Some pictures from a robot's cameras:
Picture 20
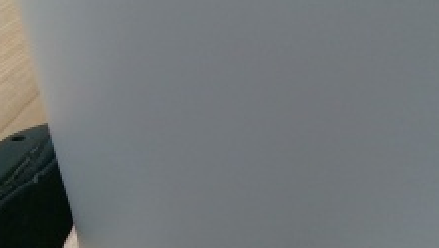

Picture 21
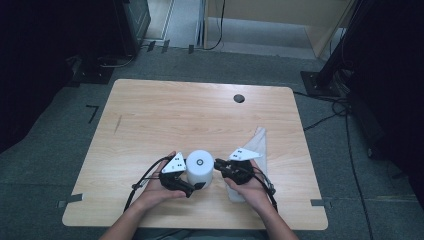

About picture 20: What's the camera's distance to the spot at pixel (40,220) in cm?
7.7
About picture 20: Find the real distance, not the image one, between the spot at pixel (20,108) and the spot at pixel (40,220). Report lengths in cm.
9.5
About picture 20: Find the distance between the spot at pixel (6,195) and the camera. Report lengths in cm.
7.0
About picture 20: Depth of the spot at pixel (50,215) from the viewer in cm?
8.0
